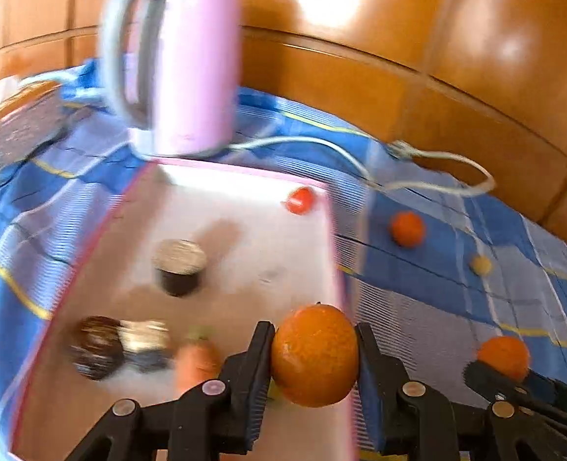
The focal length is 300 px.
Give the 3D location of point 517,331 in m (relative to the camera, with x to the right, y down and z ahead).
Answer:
(0.263, 0.111, 0.251)

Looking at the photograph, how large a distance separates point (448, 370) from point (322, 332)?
0.178 meters

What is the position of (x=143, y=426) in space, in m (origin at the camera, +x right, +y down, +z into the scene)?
(-0.040, 0.053, 0.064)

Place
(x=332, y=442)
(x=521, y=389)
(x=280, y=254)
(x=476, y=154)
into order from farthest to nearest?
(x=476, y=154)
(x=280, y=254)
(x=332, y=442)
(x=521, y=389)

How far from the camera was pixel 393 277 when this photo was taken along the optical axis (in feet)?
0.911

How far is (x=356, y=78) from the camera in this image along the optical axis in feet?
1.470

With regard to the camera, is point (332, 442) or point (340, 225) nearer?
point (332, 442)

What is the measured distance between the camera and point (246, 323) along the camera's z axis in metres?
0.206

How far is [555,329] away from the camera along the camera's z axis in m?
0.262

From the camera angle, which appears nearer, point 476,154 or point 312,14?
point 312,14

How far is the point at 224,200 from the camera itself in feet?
1.005

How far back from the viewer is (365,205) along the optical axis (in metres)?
0.351

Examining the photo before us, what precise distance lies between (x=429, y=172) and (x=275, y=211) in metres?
0.299

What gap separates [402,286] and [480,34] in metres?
0.434

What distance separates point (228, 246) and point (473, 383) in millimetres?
219

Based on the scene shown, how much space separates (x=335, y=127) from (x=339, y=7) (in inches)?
8.40

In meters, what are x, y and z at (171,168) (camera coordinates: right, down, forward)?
(-0.122, -0.068, 0.307)

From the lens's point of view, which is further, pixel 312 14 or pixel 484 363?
pixel 312 14

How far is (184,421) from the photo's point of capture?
62 mm

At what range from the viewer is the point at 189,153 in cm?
34.3

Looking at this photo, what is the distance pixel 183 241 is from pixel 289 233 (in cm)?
10.6

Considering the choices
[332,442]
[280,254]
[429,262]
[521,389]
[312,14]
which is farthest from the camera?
[312,14]

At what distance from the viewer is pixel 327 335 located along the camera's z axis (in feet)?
0.333
